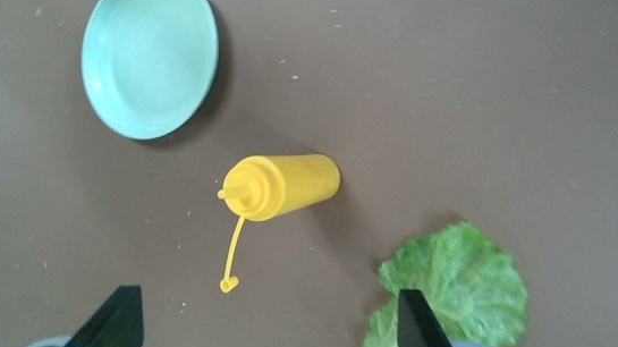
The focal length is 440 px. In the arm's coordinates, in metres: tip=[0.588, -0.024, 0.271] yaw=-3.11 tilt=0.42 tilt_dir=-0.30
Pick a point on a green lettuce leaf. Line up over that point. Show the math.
Green lettuce leaf: pixel (471, 284)
Spot straight below the gripper: (401, 205)
Error right in the picture ≈ 0.061 m
Error up in the picture ≈ -0.063 m
Picture right, in the arm's axes = (cos(yaw), sin(yaw)) = (cos(-3.11), sin(-3.11)) = (-1.000, -0.032)
Picture up, in the arm's axes = (-sin(yaw), cos(yaw)) = (0.032, -1.000)
Move = error right × picture right + error up × picture up = 0.061 × (-1.000, -0.032) + (-0.063) × (0.032, -1.000) = (-0.063, 0.061) m
Goal = tip + move = (0.588, -0.024) + (-0.063, 0.061) = (0.525, 0.037) m
Length of the move = √((-0.063)² + 0.061²) = 0.088 m
Already lined up (within 0.02 m)? 0.088 ≥ 0.02, so no
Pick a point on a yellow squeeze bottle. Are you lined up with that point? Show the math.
Yellow squeeze bottle: pixel (267, 187)
Spot straight below the gripper: (401, 205)
Error right in the picture ≈ -0.067 m
Error up in the picture ≈ 0.028 m
Picture right, in the arm's axes = (cos(yaw), sin(yaw)) = (cos(-3.11), sin(-3.11)) = (-1.000, -0.032)
Picture up, in the arm's axes = (-sin(yaw), cos(yaw)) = (0.032, -1.000)
Move = error right × picture right + error up × picture up = -0.067 × (-1.000, -0.032) + 0.028 × (0.032, -1.000) = (0.068, -0.026) m
Goal = tip + move = (0.588, -0.024) + (0.068, -0.026) = (0.656, -0.050) m
Length of the move = √(0.068² + (-0.026)²) = 0.073 m
Lined up (within 0.02 m)? 0.073 ≥ 0.02, so no
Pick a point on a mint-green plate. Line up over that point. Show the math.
Mint-green plate: pixel (150, 49)
Spot straight below the gripper: (401, 205)
Error right in the picture ≈ -0.299 m
Error up in the picture ≈ 0.176 m
Picture right, in the arm's axes = (cos(yaw), sin(yaw)) = (cos(-3.11), sin(-3.11)) = (-1.000, -0.032)
Picture up, in the arm's axes = (-sin(yaw), cos(yaw)) = (0.032, -1.000)
Move = error right × picture right + error up × picture up = -0.299 × (-1.000, -0.032) + 0.176 × (0.032, -1.000) = (0.305, -0.166) m
Goal = tip + move = (0.588, -0.024) + (0.305, -0.166) = (0.893, -0.190) m
Length of the move = √(0.305² + (-0.166)²) = 0.347 m
Already lined up (within 0.02 m)? 0.347 ≥ 0.02, so no
